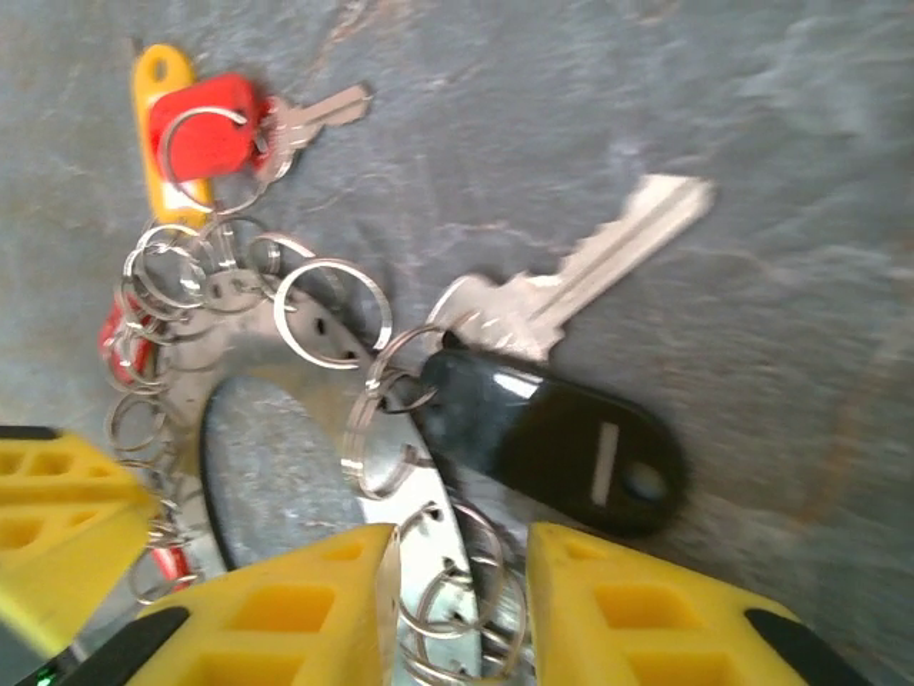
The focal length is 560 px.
Which side of the red tag at (210, 146), left or right from the camera's view, is nearer to the silver key at (516, 317) for a hand to reach in? right
Is it correct to say that the black tag at (589, 453) sits farther from the camera than the red tag at (210, 146)? no
Which side should I shove the red tag at (210, 146) from, left or right, so it slides out of the frame across the more distant side edge? left
